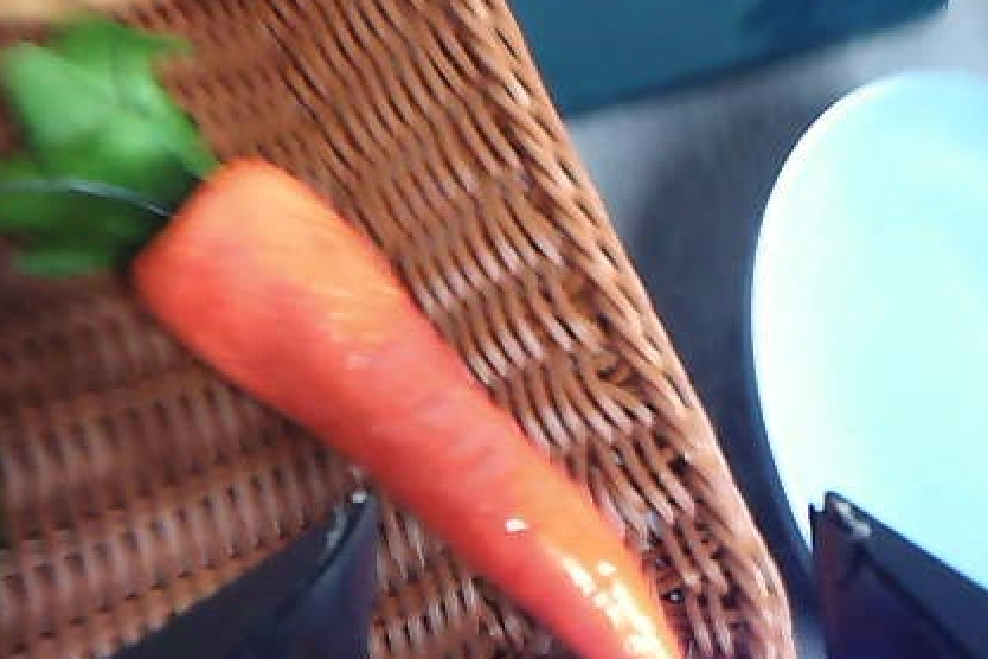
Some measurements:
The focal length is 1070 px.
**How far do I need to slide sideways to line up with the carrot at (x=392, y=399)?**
Left by 4.2 cm

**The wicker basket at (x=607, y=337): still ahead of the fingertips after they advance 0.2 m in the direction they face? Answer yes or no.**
No

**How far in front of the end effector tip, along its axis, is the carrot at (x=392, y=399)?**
9.0 cm

